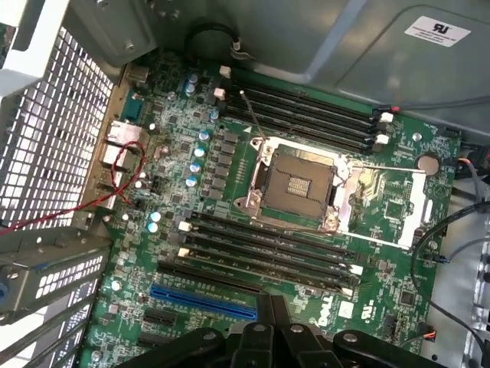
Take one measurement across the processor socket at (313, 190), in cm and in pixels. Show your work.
Physical size ~ 8.5 cm
Endpoints: (253, 175), (347, 199)
Apparent size = sqrt((347 - 253)**2 + (199 - 175)**2) = 97 px
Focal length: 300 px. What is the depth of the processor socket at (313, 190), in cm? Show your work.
Distance from the camera = focal length * physical size / apparent size = 300 * 8.5 / 97 = 26.3 cm
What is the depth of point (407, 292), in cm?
26.7
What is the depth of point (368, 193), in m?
0.27
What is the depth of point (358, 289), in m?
0.27
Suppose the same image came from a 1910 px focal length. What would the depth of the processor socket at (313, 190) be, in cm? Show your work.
Distance from the camera = focal length * physical size / apparent size = 1910 * 8.5 / 97 = 167.4 cm
